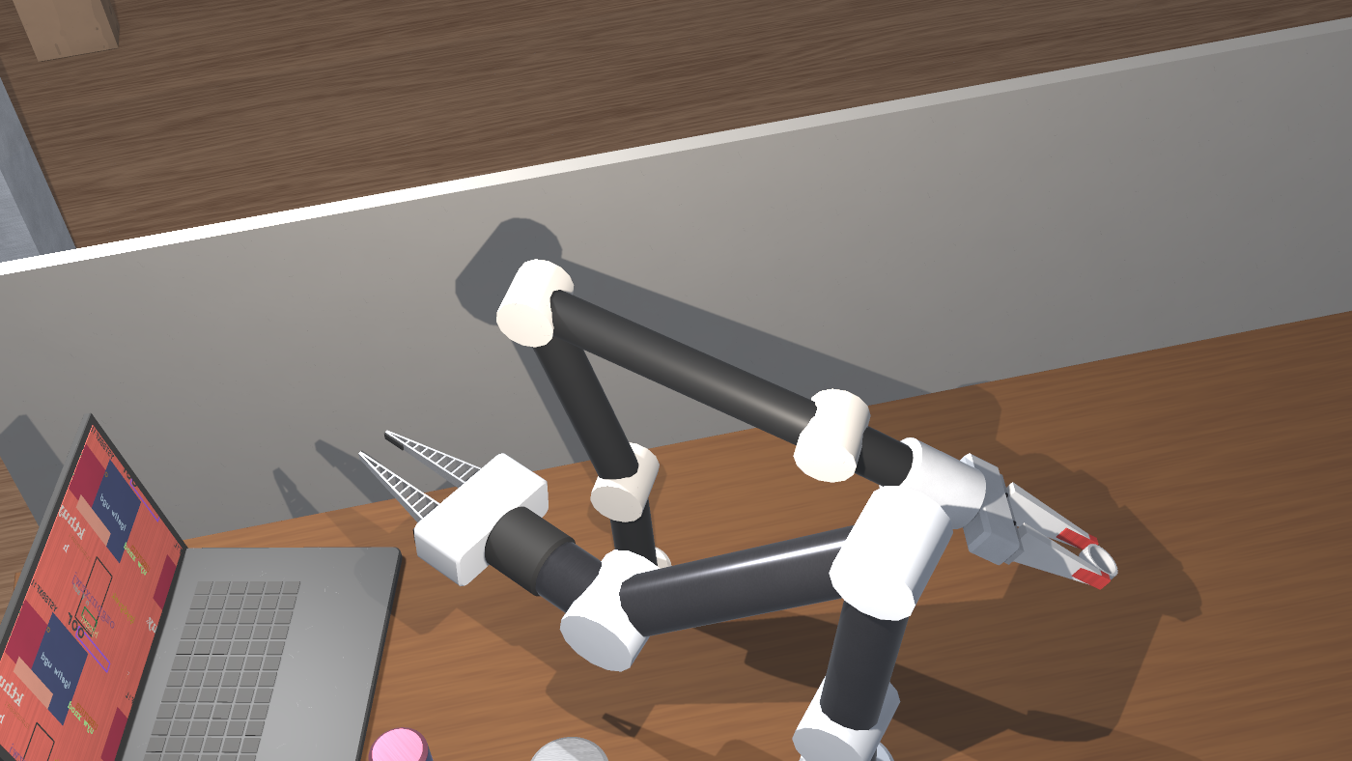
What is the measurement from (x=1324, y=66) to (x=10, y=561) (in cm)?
204.1

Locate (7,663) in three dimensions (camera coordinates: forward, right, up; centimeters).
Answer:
(149.7, -59.1, -25.0)

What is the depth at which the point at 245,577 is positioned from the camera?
5.897 feet

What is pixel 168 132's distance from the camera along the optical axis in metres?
3.42

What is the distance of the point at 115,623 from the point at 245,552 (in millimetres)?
181

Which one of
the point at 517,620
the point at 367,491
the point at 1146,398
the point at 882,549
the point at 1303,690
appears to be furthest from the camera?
the point at 367,491

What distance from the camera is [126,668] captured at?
1684 millimetres

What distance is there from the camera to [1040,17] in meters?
3.47

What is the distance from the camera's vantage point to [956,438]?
1.87 m

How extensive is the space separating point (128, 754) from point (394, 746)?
330mm

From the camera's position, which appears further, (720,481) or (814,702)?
(720,481)

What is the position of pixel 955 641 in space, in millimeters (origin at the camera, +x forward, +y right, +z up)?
(1688, 278, -260)

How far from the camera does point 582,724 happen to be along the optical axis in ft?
5.43

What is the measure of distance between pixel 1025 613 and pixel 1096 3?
2.12 metres

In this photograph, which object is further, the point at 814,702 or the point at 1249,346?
the point at 1249,346

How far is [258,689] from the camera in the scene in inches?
66.77

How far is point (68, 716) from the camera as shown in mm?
1576
